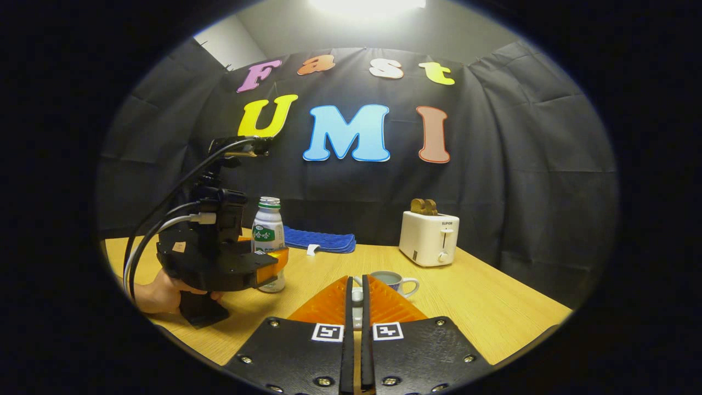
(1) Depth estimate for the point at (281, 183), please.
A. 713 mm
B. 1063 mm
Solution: A. 713 mm
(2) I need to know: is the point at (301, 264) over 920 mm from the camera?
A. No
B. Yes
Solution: A. No
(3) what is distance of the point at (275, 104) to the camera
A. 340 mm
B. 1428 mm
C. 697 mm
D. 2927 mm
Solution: C. 697 mm
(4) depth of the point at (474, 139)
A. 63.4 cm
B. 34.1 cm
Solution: A. 63.4 cm
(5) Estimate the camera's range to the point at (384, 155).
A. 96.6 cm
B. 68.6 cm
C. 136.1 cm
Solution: B. 68.6 cm
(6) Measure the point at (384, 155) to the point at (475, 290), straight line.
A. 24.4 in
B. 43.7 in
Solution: A. 24.4 in
